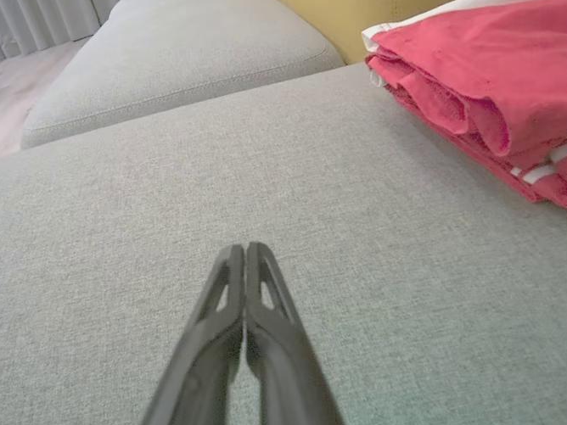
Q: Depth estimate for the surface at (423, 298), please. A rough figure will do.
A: I'd estimate 20 cm.
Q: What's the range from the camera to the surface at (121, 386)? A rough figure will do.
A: Maybe 18 cm.
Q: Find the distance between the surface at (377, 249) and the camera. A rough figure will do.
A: Around 22 cm.
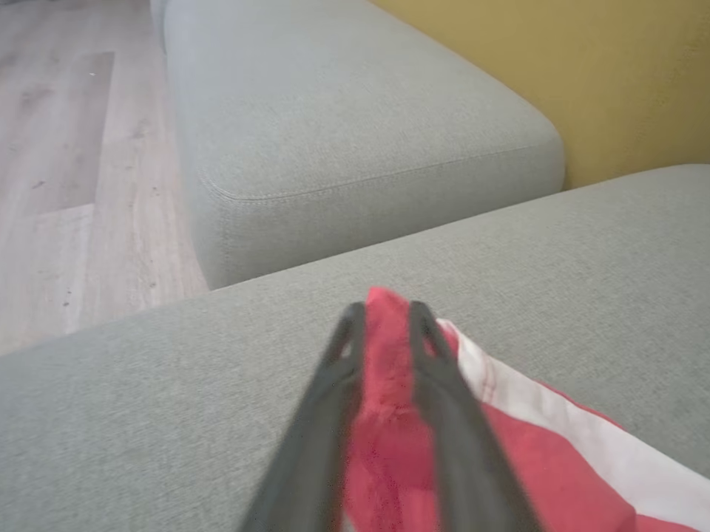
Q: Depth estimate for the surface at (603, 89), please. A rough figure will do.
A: I'd estimate 52 cm.
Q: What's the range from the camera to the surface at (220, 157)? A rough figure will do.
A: Maybe 46 cm.
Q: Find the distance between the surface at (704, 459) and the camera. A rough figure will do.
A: Around 17 cm.
